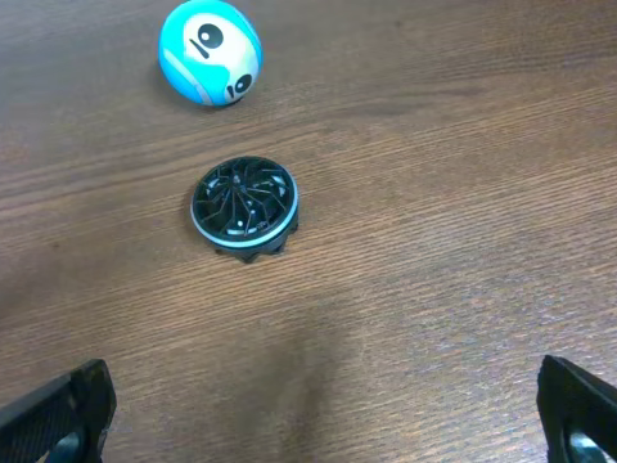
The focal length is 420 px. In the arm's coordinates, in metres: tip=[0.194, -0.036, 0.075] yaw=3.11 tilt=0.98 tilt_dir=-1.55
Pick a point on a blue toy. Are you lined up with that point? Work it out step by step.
Blue toy: pixel (210, 53)
Where the gripper would land if lowered vertically: (330, 427)
Offset right in the image ≈ -0.062 m
Offset up in the image ≈ 0.179 m
Image right, in the arm's axes = (cos(yaw), sin(yaw)) = (cos(3.11), sin(3.11)) = (-1.000, 0.032)
Image up, in the arm's axes = (-sin(yaw), cos(yaw)) = (-0.032, -1.000)
Move = offset right * image right + offset up * image up = -0.062 * (-1.000, 0.032) + 0.179 * (-0.032, -1.000) = (0.056, -0.181) m
New position = tip + move = (0.194, -0.036) + (0.056, -0.181) = (0.250, -0.217) m
Distance to move = sqrt(0.056^2 + (-0.181)^2) = 0.189 m
Lined up (within 0.02 m)? 0.189 >= 0.02, so no
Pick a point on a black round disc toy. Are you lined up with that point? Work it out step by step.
Black round disc toy: pixel (244, 199)
Where the gripper would land if lowered vertically: (330, 427)
Offset right in the image ≈ -0.039 m
Offset up in the image ≈ 0.097 m
Image right, in the arm's axes = (cos(yaw), sin(yaw)) = (cos(3.11), sin(3.11)) = (-1.000, 0.032)
Image up, in the arm's axes = (-sin(yaw), cos(yaw)) = (-0.032, -1.000)
Move = offset right * image right + offset up * image up = -0.039 * (-1.000, 0.032) + 0.097 * (-0.032, -1.000) = (0.036, -0.098) m
New position = tip + move = (0.194, -0.036) + (0.036, -0.098) = (0.230, -0.134) m
Distance to move = sqrt(0.036^2 + (-0.098)^2) = 0.104 m
Lined up (within 0.02 m)? 0.104 >= 0.02, so no
